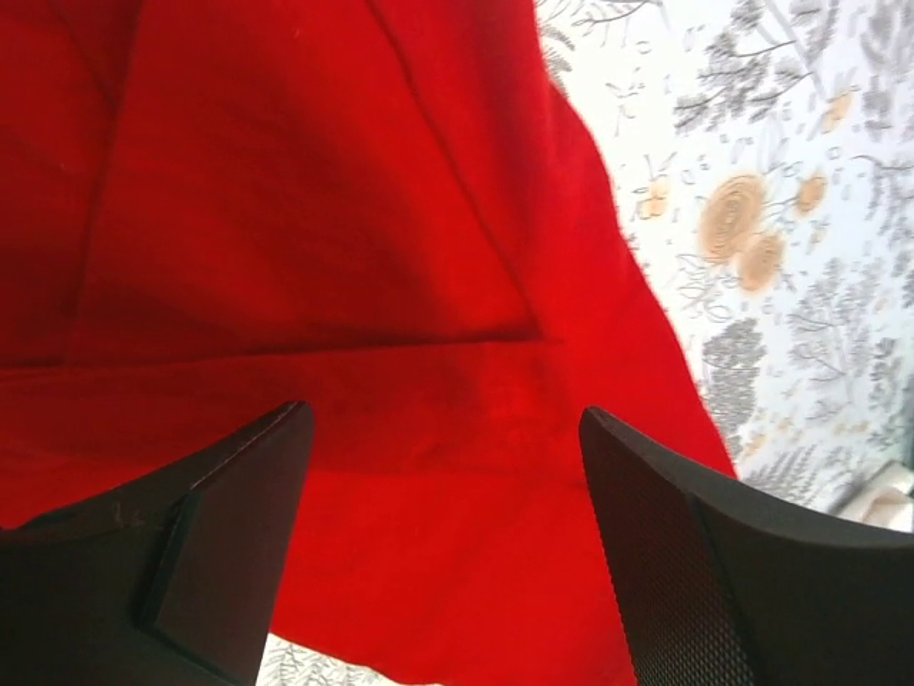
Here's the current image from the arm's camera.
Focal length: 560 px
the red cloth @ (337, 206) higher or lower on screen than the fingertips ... higher
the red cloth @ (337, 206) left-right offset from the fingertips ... 2.7 centimetres to the left
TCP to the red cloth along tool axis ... 4.1 centimetres
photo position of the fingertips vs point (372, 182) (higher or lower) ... lower
